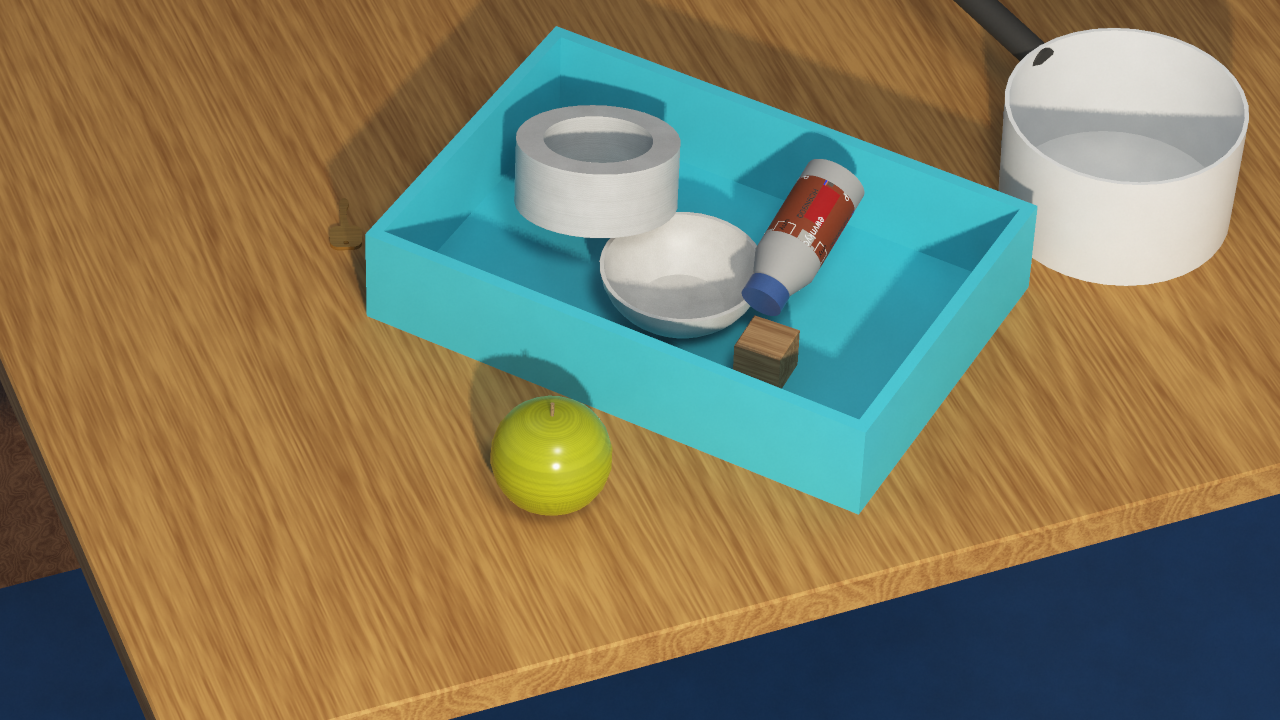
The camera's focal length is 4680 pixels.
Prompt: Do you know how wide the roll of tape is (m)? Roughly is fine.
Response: Approximately 0.1 metres.

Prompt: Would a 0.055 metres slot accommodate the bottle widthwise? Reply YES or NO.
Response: YES

